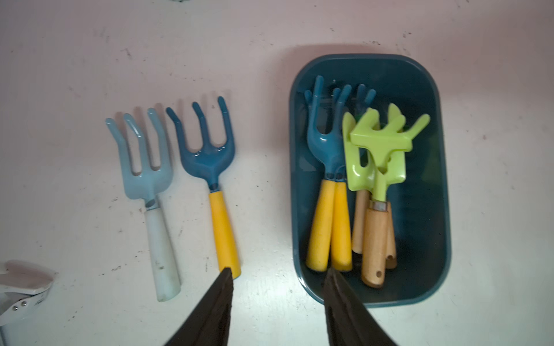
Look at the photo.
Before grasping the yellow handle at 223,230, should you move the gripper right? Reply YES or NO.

NO

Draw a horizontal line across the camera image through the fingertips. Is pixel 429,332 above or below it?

below

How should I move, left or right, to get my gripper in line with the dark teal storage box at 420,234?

right

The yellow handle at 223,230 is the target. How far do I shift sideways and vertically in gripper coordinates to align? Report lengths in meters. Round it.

left: 0.07 meters, then down: 0.08 meters

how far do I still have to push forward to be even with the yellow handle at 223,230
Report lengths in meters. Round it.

0.12 meters

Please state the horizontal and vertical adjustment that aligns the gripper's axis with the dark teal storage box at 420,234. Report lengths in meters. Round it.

right: 0.17 meters, then down: 0.08 meters

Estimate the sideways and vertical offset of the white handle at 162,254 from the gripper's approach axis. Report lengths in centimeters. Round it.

left: 14 centimeters, then down: 10 centimeters

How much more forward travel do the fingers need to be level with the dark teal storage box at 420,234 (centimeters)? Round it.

11 centimeters

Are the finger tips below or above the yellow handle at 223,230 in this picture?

below

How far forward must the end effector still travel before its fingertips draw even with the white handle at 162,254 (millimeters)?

100 millimeters

